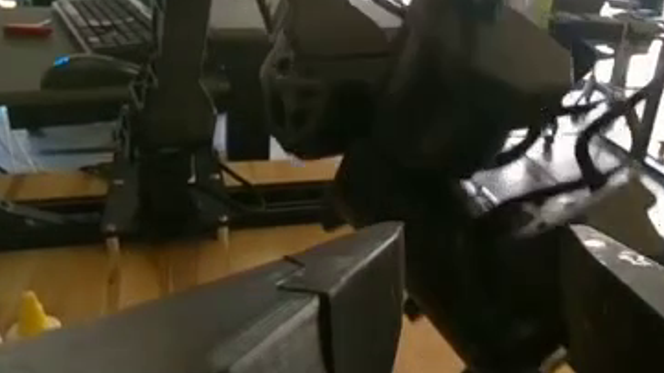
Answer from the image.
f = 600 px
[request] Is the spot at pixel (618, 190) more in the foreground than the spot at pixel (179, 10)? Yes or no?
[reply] Yes
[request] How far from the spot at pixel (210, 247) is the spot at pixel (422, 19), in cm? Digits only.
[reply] 48.2
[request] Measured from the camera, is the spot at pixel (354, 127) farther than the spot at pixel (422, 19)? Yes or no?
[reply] Yes
